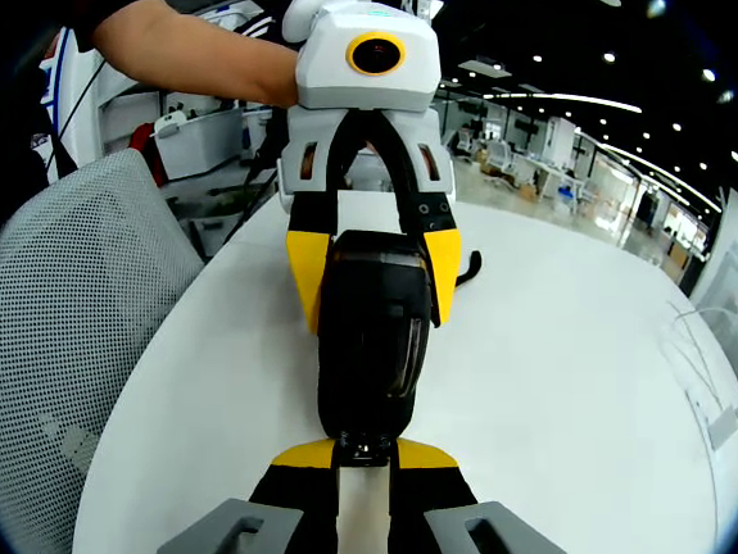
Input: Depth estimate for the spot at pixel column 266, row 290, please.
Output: The spot at pixel column 266, row 290 lies at roughly 22.5 centimeters from the camera.
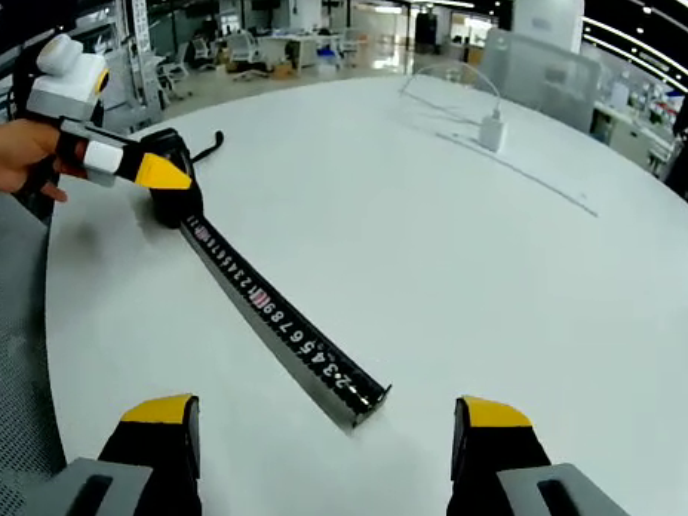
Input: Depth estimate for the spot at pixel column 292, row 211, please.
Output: The spot at pixel column 292, row 211 lies at roughly 29.2 centimeters from the camera.
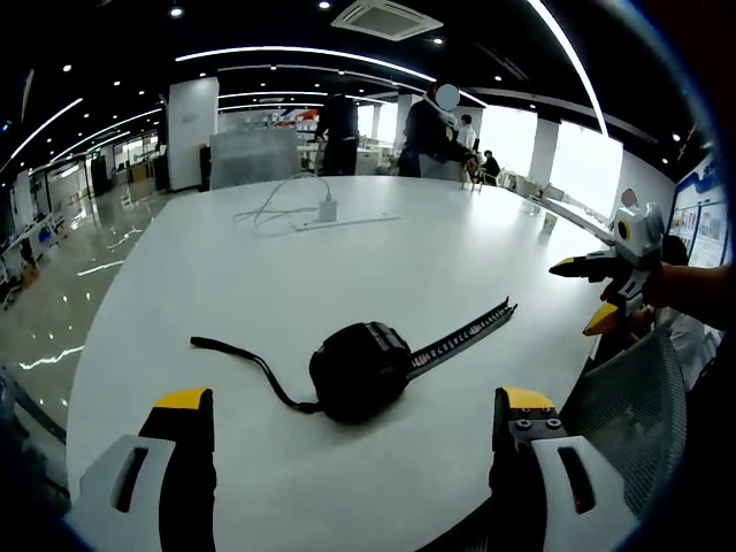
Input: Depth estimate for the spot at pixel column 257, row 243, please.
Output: The spot at pixel column 257, row 243 lies at roughly 48.4 centimeters from the camera.
